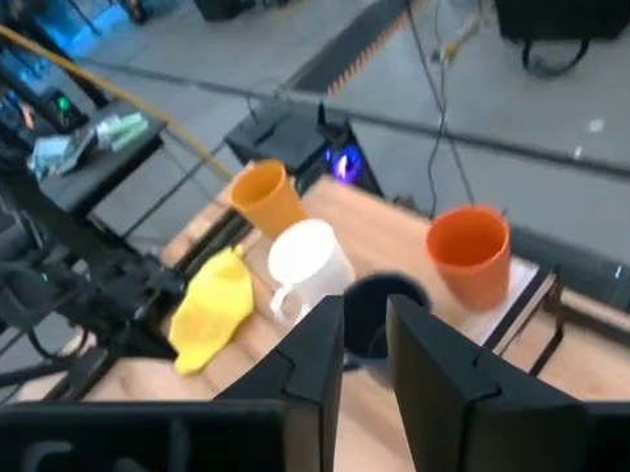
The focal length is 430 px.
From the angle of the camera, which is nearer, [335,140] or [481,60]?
[335,140]

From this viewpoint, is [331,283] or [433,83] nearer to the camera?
[331,283]

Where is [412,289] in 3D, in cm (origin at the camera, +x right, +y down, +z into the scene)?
(9.7, 5.3, 41.8)

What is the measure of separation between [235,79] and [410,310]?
11.416 feet

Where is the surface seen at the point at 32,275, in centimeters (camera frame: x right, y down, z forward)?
(-33.7, 4.8, 51.2)

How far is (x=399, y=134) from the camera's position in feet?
7.638

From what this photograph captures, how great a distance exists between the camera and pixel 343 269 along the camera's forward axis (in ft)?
1.716

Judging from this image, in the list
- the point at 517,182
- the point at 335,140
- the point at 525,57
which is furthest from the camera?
the point at 525,57

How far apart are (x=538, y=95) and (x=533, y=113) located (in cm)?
14.2

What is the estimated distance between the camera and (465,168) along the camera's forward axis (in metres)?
1.964

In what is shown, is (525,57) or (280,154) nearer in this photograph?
(280,154)

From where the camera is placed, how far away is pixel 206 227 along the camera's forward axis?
1062 millimetres

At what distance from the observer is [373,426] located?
0.586m

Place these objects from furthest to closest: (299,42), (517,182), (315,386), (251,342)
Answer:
(299,42) → (517,182) → (251,342) → (315,386)

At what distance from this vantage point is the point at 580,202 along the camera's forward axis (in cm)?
159.2

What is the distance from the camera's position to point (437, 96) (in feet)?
7.834

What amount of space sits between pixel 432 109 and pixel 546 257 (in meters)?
1.518

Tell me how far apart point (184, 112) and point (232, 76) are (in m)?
0.469

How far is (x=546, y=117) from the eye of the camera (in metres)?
1.949

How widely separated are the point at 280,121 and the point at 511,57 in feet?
5.870

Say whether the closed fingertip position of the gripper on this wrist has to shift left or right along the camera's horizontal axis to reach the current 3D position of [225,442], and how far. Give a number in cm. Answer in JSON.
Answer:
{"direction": "left", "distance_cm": 2.1}

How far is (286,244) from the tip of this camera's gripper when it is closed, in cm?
42.8

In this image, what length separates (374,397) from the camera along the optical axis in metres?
0.612

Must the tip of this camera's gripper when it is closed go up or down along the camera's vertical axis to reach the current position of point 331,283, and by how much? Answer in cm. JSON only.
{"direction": "down", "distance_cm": 3.8}

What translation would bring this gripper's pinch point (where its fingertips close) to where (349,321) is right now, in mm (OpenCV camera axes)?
(23, 71, 333)

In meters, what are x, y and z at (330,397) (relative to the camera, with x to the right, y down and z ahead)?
(0.002, 0.024, 0.063)

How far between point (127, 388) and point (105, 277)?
0.226 metres
